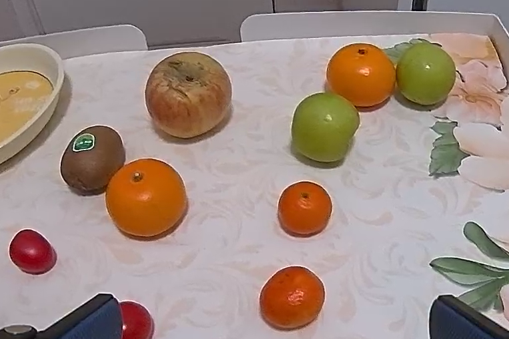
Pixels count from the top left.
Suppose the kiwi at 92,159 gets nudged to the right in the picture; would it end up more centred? yes
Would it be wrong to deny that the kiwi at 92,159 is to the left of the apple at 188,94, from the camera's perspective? yes
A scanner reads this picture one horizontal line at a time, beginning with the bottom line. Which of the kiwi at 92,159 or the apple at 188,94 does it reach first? the kiwi
